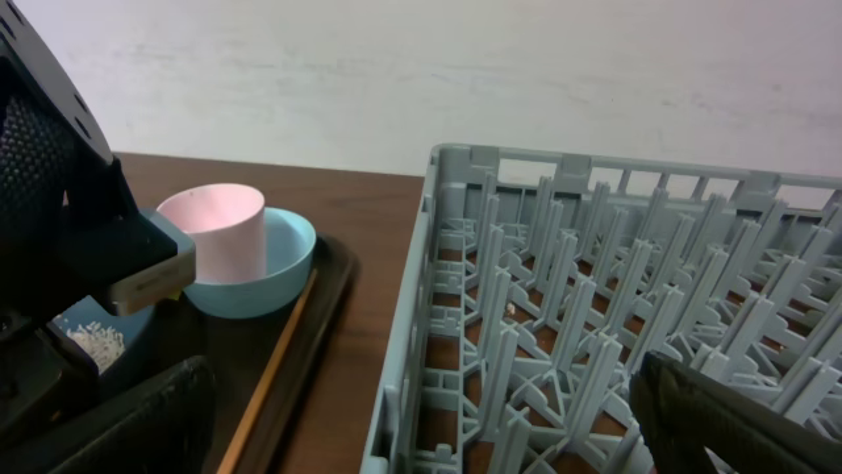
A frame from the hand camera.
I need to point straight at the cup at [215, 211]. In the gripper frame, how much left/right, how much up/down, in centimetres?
To center the cup at [215, 211] on the tool axis, the gripper moves 16.7 centimetres left and 5.6 centimetres down.
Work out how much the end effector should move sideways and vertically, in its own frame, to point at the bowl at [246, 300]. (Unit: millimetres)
To line the gripper up with the bowl at [246, 300] in its own frame, it should move 132 millimetres left and 111 millimetres down.
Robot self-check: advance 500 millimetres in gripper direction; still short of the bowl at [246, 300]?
no
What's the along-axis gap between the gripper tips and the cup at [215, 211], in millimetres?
252 millimetres along the approach axis.
